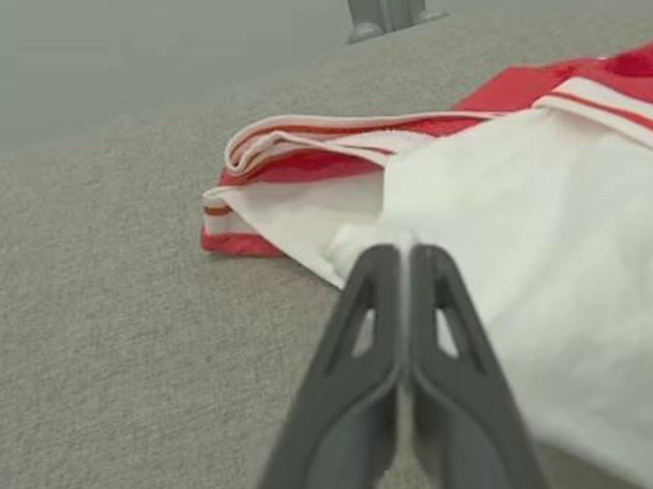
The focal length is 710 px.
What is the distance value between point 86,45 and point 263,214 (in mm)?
507

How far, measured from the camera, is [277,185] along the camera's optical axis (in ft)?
0.846

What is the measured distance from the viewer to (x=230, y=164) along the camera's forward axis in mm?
256

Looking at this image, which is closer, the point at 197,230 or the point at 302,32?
the point at 197,230

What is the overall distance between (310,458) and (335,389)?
1.0 centimetres

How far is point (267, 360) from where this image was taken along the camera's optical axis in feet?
0.761

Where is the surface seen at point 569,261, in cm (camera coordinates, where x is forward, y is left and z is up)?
(12.5, -4.4, -0.3)

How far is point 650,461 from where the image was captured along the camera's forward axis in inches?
4.52

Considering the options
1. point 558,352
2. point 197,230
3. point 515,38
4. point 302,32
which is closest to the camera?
point 558,352

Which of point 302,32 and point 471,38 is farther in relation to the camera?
point 302,32

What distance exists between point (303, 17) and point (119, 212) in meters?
0.452

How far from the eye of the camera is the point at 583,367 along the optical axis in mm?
113

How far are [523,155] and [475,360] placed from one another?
0.100 metres

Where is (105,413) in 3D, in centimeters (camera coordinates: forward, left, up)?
(23.4, 7.1, -5.5)

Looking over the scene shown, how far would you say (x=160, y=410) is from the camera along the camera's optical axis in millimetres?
229

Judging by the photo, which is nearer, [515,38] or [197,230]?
[197,230]

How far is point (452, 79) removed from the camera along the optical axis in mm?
338

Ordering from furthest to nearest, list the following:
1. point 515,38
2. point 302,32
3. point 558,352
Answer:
point 302,32 → point 515,38 → point 558,352

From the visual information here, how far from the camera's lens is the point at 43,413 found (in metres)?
0.241

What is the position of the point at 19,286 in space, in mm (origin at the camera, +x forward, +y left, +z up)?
(296, 125, -17)

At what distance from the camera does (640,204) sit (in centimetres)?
13.7

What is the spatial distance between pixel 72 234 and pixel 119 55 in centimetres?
42.8
